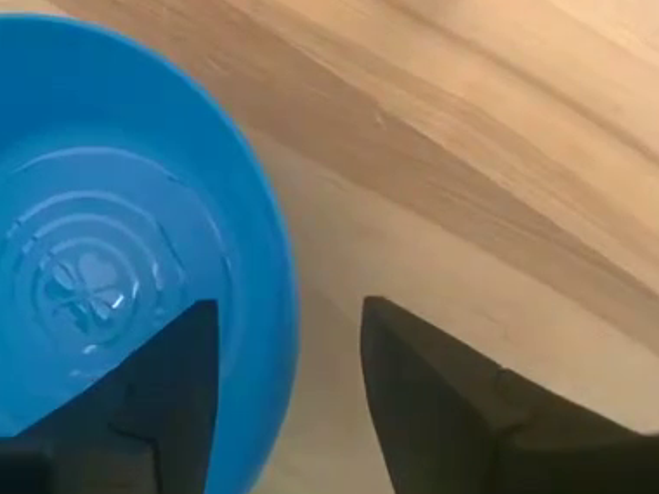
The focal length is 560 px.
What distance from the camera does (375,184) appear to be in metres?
0.149

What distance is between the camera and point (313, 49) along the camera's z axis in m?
0.149

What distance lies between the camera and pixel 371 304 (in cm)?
10.7

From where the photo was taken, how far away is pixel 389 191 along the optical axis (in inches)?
5.86

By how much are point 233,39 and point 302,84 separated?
2.3cm

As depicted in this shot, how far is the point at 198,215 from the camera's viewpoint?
141 millimetres

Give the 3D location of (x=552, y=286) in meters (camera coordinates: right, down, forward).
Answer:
(0.054, 0.010, 0.149)

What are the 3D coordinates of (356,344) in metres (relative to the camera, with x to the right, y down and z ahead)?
(0.006, 0.025, 0.148)

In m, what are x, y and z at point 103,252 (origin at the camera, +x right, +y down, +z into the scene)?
(-0.059, 0.001, 0.141)

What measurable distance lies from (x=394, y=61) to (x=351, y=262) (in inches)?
2.12

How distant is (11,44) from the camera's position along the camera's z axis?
10.9 centimetres

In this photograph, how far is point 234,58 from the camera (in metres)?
0.149

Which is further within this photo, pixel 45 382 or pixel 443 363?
pixel 45 382

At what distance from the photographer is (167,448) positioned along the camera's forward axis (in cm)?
5.9

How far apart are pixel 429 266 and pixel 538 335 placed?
31 mm

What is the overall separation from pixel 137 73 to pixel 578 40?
11.0 centimetres

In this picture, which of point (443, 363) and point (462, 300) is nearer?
point (443, 363)

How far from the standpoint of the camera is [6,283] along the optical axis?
0.139m

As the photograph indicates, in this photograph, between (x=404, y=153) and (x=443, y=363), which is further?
(x=404, y=153)

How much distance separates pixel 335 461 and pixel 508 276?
0.211 ft
